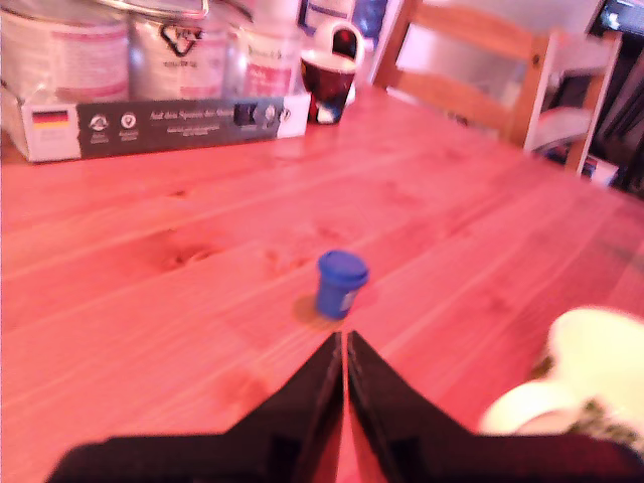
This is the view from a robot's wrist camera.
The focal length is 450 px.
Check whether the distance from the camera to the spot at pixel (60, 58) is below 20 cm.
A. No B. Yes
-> A.
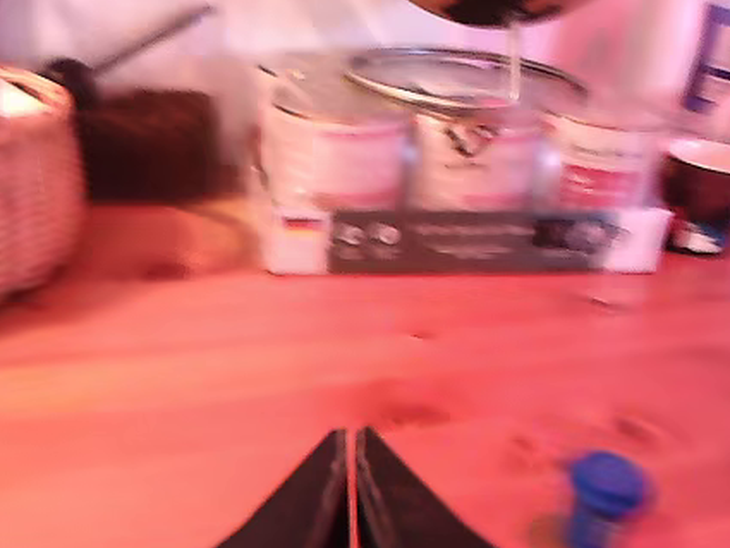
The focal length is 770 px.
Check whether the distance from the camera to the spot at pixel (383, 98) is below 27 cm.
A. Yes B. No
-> B.
